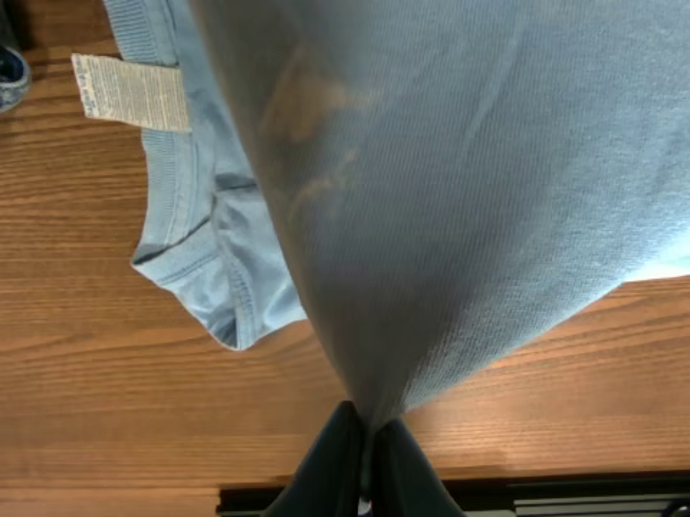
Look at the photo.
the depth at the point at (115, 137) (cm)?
21.3 cm
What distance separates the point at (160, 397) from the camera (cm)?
33.7 cm
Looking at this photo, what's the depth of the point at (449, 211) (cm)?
21.1 cm
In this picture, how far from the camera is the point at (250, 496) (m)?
0.425 m
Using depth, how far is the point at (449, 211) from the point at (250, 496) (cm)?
34.5 cm
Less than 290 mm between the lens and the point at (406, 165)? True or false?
true
